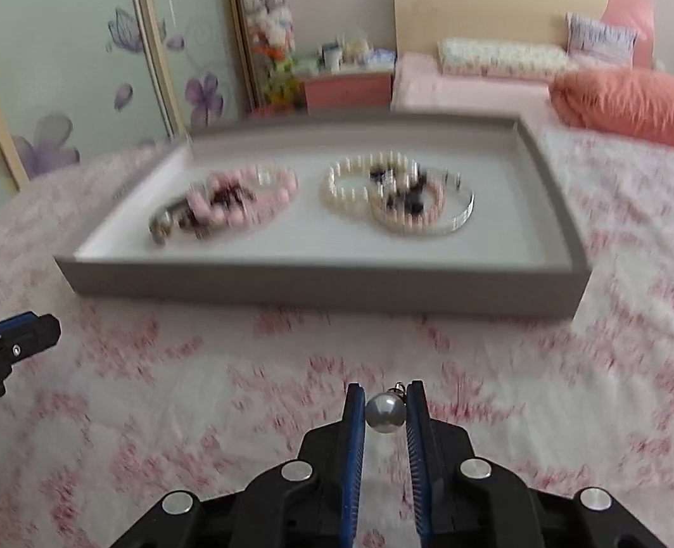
Operator: depth of the spot at pixel (149,267)
Robot: 7.8 in
Operator: How much farther away does the spot at pixel (329,143) sit than the spot at pixel (390,382)?
Robot: 7.2 in
Operator: Depth reading at the spot at pixel (267,13)?
Robot: 66.7 in
Operator: I want to know how far the spot at pixel (447,206) is from the camera.
Robot: 10.0 in
Operator: Is it more than 7 in from the camera to the spot at pixel (500,207)? Answer yes or no.
Robot: yes
Operator: Estimate the camera's range to the spot at pixel (421,259).
Robot: 8.6 in
Operator: Measure the spot at pixel (329,143) to the spot at pixel (421,259), straight line.
Robot: 7.0 in
Operator: How far apart, point to point, are the spot at pixel (500,207) and the spot at pixel (267,13)?
Robot: 79.5 in
